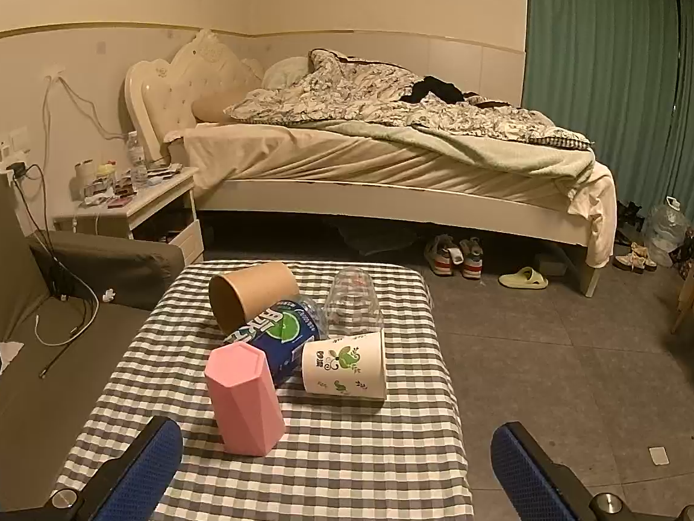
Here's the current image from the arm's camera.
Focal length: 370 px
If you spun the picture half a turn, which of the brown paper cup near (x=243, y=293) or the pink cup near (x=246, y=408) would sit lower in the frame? the brown paper cup
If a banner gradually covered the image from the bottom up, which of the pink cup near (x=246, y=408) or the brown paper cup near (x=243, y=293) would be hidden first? the pink cup
